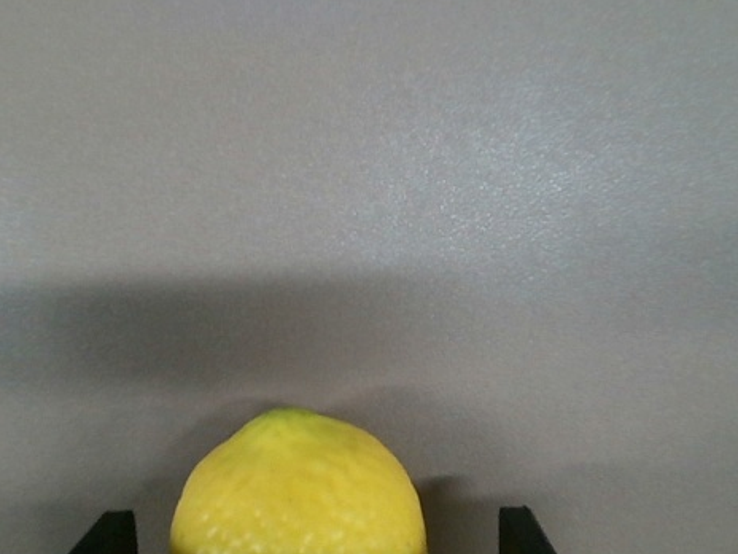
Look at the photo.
* **the yellow lemon located at (304, 546) separation from fingertips:** 0.039 m
